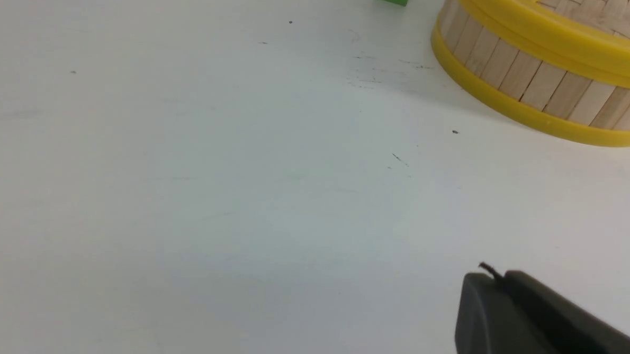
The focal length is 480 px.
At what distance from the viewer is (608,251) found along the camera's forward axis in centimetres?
30.0

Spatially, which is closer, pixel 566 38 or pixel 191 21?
pixel 566 38

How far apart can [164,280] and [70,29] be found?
0.235m

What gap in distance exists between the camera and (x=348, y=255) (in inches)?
10.09

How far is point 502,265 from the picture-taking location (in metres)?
0.274

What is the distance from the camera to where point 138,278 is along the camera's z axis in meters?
0.222

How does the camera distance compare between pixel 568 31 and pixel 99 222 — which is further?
pixel 568 31

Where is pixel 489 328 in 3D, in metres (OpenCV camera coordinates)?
(0.034, 0.030, 0.093)

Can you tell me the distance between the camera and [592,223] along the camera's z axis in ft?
1.040

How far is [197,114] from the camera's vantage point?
0.317 metres

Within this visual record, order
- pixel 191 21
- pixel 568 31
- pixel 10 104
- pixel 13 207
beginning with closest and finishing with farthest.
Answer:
1. pixel 13 207
2. pixel 10 104
3. pixel 568 31
4. pixel 191 21

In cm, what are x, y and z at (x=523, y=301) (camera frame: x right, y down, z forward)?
(4.3, 2.6, 10.0)

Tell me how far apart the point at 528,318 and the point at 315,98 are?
11.01 inches

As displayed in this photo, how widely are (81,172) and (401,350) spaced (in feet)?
0.627

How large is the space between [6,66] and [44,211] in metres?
0.134

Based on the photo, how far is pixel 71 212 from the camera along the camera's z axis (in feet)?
0.788

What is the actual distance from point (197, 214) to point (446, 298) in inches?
5.46

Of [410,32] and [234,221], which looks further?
[410,32]

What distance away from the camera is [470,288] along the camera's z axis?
109 mm

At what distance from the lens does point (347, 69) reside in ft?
1.308

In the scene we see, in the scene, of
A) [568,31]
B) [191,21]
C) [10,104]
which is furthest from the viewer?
[191,21]

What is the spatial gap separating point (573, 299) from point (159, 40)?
332mm

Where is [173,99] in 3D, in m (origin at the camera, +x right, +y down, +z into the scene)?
(-0.095, -0.052, 0.323)
